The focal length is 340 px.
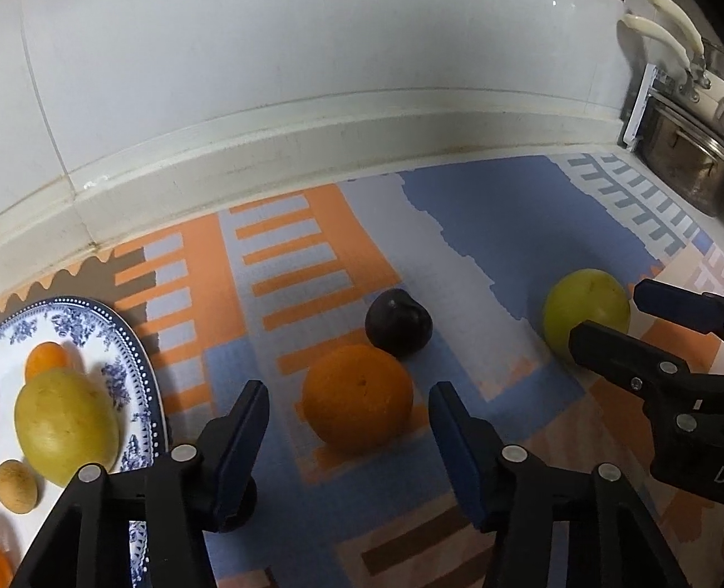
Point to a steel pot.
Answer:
[698, 168]

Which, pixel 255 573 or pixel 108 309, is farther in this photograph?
pixel 108 309

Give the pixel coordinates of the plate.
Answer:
(130, 368)

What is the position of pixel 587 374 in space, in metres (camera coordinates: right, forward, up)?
(0.120, 0.149, -0.042)

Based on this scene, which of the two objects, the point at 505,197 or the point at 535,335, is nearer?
the point at 535,335

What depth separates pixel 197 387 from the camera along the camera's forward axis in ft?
0.457

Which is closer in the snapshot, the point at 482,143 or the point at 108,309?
the point at 108,309

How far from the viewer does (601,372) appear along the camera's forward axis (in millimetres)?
104

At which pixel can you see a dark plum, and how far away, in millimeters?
(398, 324), 142 millimeters

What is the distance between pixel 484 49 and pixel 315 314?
0.286 meters

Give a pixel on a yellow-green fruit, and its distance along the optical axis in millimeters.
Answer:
(66,426), 81 millimeters

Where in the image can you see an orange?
(358, 396)

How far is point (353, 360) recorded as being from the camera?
0.385ft

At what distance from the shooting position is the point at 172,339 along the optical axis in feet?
0.509

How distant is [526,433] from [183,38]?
0.959 feet

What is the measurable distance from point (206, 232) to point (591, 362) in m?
0.224

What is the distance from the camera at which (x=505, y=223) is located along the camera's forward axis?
229 millimetres

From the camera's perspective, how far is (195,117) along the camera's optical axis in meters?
0.195

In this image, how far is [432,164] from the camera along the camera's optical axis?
10.71 inches

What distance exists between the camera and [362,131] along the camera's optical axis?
0.819ft

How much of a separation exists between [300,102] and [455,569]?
0.952ft

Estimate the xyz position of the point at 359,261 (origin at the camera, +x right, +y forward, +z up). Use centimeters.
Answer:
(-0.1, 19.6, 1.9)
